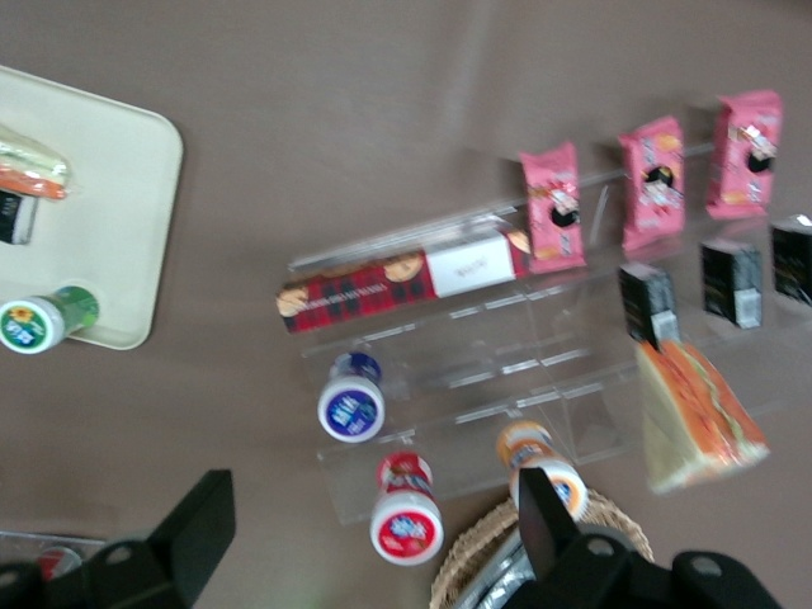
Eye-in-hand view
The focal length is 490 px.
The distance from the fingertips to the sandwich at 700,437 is 12.1 in.
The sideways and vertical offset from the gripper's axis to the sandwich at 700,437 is 8.8 in right and 2.8 in down.
